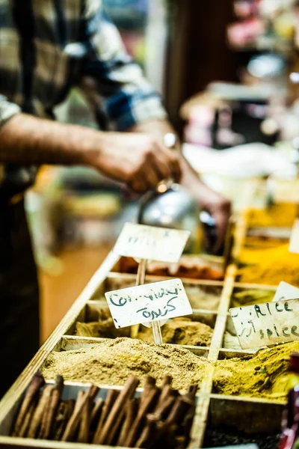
How long is the white price tag located at (148, 303) in reality? Report lengths in cm.

About 9.4 cm.

nearer the camera? the cinnamon stick located at (118, 411) or the metal scoop located at (172, 208)

The cinnamon stick.

How long is the pile of ground spice located at (127, 364), measured along its longest visible side? Report lengths in cm.

About 19.1 cm.

Any idea how far the bundle of cinnamon sticks located at (108, 414) is from the metal scoop located at (172, 208)? Report lengths in cm.

About 56.0 cm.

